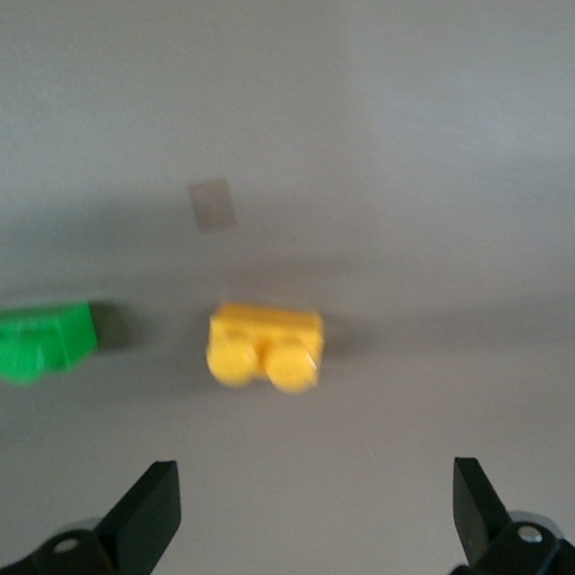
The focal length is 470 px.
- lateral correction for the block at (273, 344): Left.
- remaining stroke from the gripper tips to the block at (273, 344): 11 centimeters.
